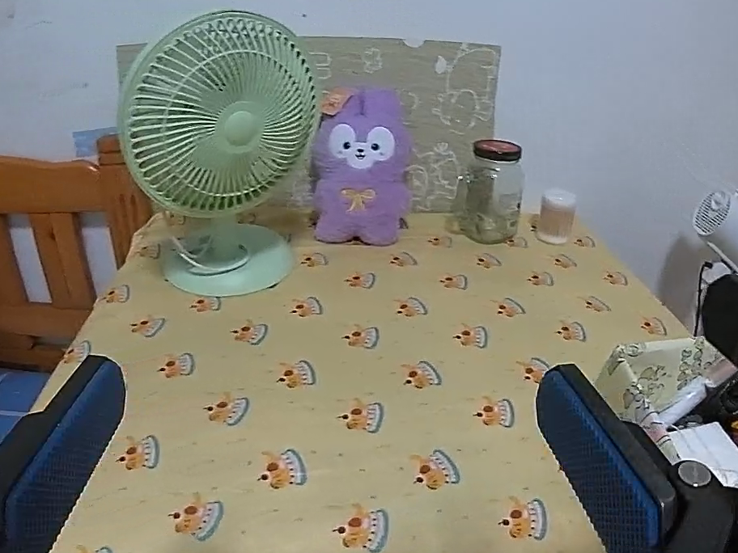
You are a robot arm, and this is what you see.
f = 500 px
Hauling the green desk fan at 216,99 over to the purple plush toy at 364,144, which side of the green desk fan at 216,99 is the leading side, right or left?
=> right
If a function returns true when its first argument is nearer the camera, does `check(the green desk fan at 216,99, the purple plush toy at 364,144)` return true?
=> yes
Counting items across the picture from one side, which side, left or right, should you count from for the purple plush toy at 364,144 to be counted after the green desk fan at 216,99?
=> left
